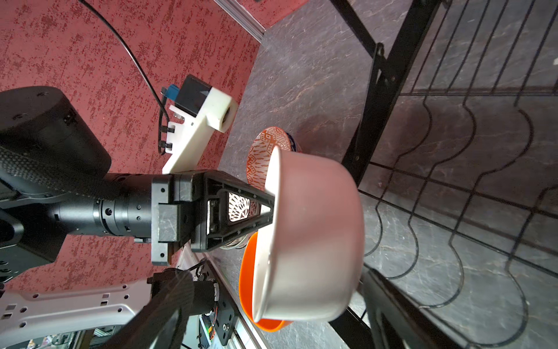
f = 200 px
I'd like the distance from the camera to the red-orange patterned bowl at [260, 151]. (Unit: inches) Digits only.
15.5
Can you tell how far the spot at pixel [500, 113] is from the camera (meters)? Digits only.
0.194
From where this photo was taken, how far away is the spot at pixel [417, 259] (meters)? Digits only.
0.212
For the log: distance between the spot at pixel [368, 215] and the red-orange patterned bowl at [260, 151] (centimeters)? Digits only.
22.3
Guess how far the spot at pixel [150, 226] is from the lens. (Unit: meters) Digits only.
0.168
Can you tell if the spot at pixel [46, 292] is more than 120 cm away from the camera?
nope
